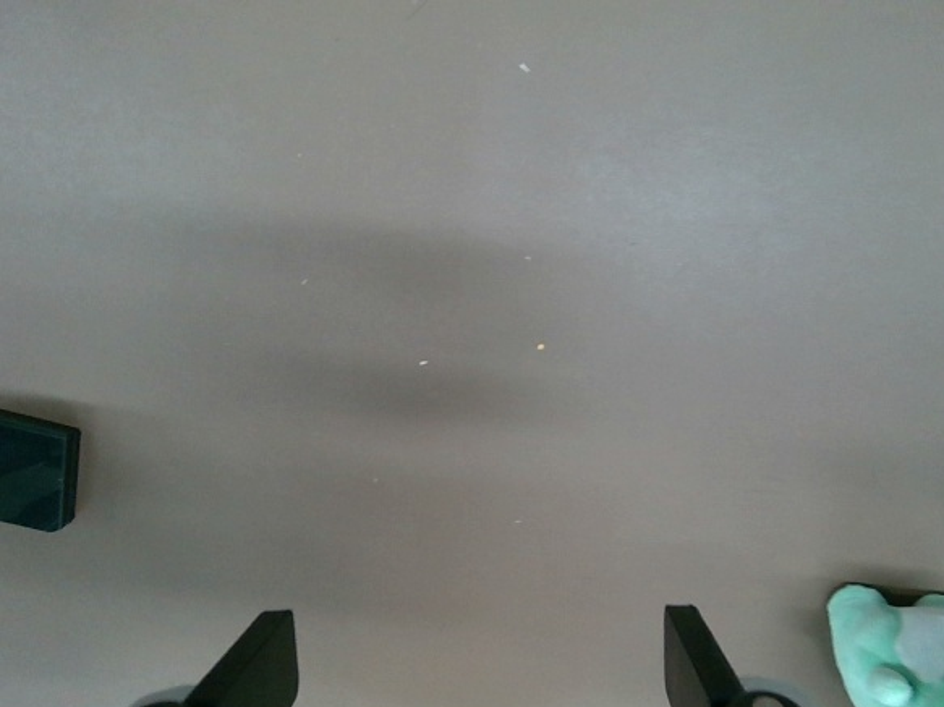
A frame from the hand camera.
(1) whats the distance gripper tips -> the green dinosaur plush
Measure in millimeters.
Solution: The green dinosaur plush sits 356 mm from the gripper's fingertips.
